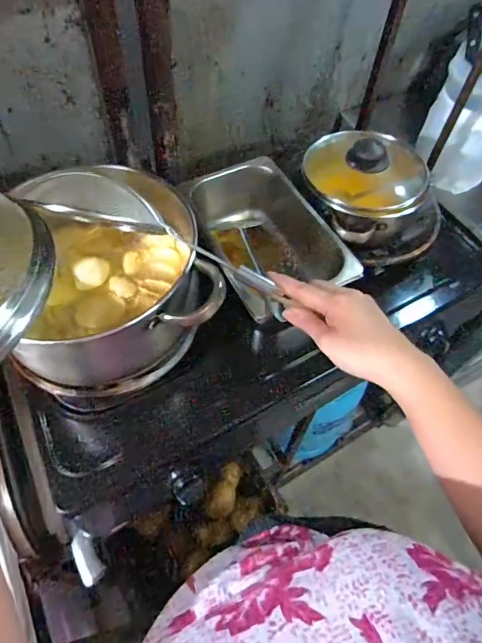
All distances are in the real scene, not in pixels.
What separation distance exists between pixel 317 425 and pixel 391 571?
540mm

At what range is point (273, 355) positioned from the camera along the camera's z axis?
0.726 metres

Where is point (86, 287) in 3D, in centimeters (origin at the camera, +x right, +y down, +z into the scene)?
(-18.9, -4.4, 53.2)

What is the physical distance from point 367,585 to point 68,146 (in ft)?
2.355

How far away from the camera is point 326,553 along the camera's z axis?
11.75 inches

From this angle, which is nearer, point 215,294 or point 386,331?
point 386,331

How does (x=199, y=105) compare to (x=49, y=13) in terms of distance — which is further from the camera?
(x=199, y=105)

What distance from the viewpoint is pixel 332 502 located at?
1.274 m

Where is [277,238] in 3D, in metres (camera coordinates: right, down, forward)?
(0.058, -0.135, 0.685)

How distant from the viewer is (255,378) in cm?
73.6

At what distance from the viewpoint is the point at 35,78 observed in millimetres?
588

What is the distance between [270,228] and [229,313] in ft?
0.500

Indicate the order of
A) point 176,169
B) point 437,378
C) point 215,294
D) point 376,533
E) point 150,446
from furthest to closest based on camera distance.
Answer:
point 176,169 → point 150,446 → point 215,294 → point 437,378 → point 376,533

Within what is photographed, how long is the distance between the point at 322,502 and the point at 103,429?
2.675 feet

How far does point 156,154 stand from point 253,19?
289 mm

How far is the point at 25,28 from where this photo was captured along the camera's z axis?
52.8 centimetres

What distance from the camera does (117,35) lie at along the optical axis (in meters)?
0.589

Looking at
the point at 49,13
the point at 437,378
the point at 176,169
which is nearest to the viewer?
the point at 437,378

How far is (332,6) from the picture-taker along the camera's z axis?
2.442 ft

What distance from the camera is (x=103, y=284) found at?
537 mm

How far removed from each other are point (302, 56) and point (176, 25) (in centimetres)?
29.7

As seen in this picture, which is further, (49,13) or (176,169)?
(176,169)

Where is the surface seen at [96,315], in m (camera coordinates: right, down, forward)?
(-0.170, -0.010, 0.518)
